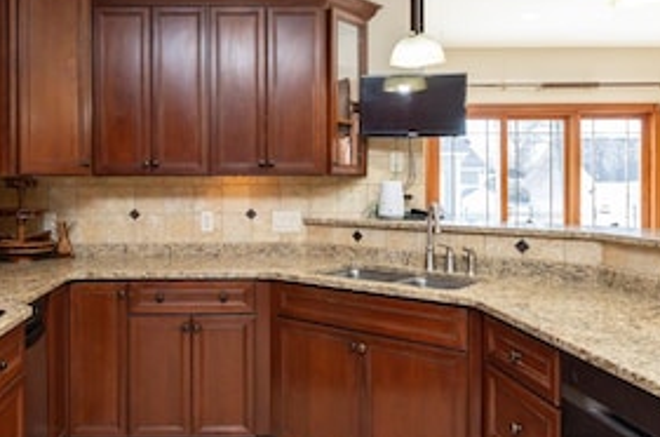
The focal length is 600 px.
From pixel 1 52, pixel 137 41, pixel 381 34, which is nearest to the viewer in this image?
pixel 1 52

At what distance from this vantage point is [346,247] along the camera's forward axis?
3.43 m

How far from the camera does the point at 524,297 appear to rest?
2339mm

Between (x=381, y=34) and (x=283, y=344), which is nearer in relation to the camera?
(x=283, y=344)

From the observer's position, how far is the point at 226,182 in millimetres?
3495

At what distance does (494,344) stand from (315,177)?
5.35 ft

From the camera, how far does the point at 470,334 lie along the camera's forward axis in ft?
7.62

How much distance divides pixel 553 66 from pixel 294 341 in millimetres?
4992

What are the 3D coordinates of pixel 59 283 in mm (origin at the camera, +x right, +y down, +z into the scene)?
(-1213, 287, 2520)

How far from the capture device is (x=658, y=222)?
6.80m

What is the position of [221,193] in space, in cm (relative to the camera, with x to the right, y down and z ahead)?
(-67, -15, 349)

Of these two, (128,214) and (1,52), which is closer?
(1,52)

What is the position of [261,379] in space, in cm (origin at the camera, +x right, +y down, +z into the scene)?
(-36, 78, 292)

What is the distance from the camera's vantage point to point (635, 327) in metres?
1.91

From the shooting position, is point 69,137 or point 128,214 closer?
point 69,137

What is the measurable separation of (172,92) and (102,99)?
0.38m

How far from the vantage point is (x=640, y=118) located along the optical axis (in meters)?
6.83

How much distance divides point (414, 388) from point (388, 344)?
0.19m

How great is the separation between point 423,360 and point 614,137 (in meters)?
5.24

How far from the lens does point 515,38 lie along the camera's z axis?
622 centimetres

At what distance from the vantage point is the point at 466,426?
2.35 metres

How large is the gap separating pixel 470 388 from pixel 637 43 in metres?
5.52

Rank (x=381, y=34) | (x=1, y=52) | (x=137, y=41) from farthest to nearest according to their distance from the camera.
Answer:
1. (x=381, y=34)
2. (x=137, y=41)
3. (x=1, y=52)
